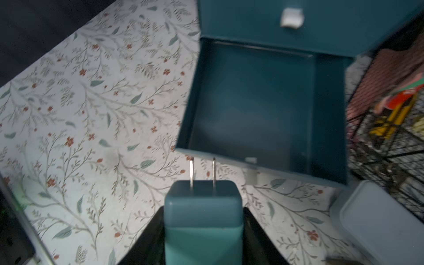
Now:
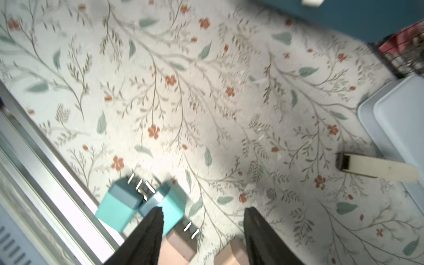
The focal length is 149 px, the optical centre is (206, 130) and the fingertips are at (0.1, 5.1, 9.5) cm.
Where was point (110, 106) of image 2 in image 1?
[119, 241]
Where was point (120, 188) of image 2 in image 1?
out of view
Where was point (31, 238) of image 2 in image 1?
out of view
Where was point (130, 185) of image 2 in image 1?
out of view
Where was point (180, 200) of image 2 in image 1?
out of view
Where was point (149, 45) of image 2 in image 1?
[148, 182]
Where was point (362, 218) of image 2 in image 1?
out of view
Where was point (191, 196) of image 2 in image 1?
out of view
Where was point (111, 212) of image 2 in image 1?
out of view
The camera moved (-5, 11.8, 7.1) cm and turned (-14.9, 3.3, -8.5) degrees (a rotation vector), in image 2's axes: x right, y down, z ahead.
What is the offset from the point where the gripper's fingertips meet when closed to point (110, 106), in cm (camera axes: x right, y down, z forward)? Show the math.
Match in image 1: (119, 241)
Lens distortion: small, but non-square pixels can throw off triangulation
Depth by eye ≈ 21.5 cm
Right of the camera ≈ -13.8 cm
Down from the camera ≈ -3.2 cm
Offset = (right, down, depth) - fingertips = (-13.8, -3.2, 21.5) - (0.1, 5.1, 9.5) = (-13.9, -8.3, 12.0) cm
Between the fingers? no
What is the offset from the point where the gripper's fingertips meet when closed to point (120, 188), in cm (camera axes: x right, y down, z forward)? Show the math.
Match in image 1: out of view, so can't triangulate
Depth by eye ≈ 18.3 cm
Right of the camera ≈ -10.7 cm
Down from the camera ≈ 6.6 cm
Offset = (right, down, depth) - fingertips = (-10.7, 6.6, 18.3) - (0.1, 5.1, 9.5) = (-10.8, 1.5, 8.8) cm
Between the fingers? no
